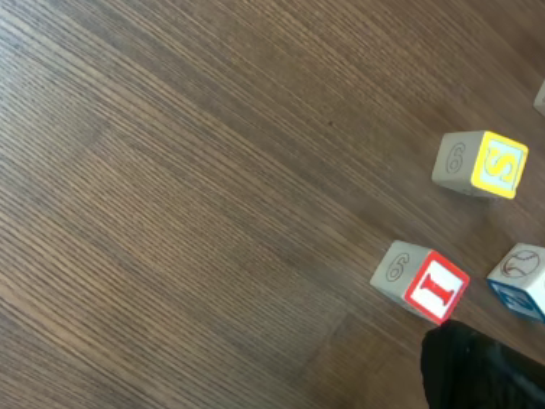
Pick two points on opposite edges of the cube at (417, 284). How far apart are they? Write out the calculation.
Physical size ≈ 3.1 cm
Opposite edges: (404, 305), (437, 254)
Size in pixels = √((437 - 404)² + (305 - 254)²) = 61 px
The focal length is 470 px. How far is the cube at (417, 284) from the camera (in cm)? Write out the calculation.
Distance = focal length · physical size / size in pixels = 470 · 3.1 / 61 = 23.9 cm
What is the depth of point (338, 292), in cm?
25.9
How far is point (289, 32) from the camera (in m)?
0.248
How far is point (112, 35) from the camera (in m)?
0.228
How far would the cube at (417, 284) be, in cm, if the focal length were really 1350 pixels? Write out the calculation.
Distance = focal length · physical size / size in pixels = 1350 · 3.1 / 61 = 68.6 cm
